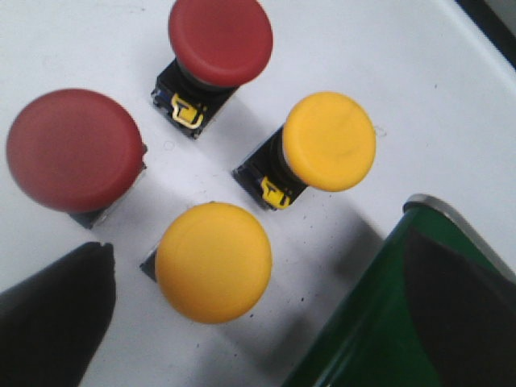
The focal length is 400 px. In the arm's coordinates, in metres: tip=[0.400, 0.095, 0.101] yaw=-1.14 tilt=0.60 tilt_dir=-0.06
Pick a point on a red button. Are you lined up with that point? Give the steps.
Red button: at (76, 152)
Going straight down, the gripper lands at: (242, 284)
Error right in the picture ≈ -0.053 m
Error up in the picture ≈ 0.040 m
Picture right, in the arm's axes = (cos(yaw), sin(yaw)) = (cos(-1.14), sin(-1.14)) = (0.418, -0.909)
Picture up, in the arm's axes = (-sin(yaw), cos(yaw)) = (0.909, 0.418)
Move = error right * picture right + error up * picture up = -0.053 * (0.418, -0.909) + 0.040 * (0.909, 0.418) = (0.014, 0.065) m
Target = tip + move = (0.400, 0.095) + (0.014, 0.065) = (0.414, 0.160) m
Distance to move = sqrt(0.014^2 + 0.065^2) = 0.066 m
Lined up (within 0.02 m)? 0.066 >= 0.02, so no
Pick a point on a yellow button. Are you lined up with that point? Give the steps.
Yellow button: at (214, 257)
Going straight down, the gripper lands at: (242, 284)
Error right in the picture ≈ -0.009 m
Error up in the picture ≈ 0.009 m
Picture right, in the arm's axes = (cos(yaw), sin(yaw)) = (cos(-1.14), sin(-1.14)) = (0.418, -0.909)
Picture up, in the arm's axes = (-sin(yaw), cos(yaw)) = (0.909, 0.418)
Move = error right * picture right + error up * picture up = -0.009 * (0.418, -0.909) + 0.009 * (0.909, 0.418) = (0.004, 0.012) m
Target = tip + move = (0.400, 0.095) + (0.004, 0.012) = (0.404, 0.107) m
Distance to move = sqrt(0.004^2 + 0.012^2) = 0.013 m
Lined up (within 0.02 m)? 0.013 < 0.02, so yes
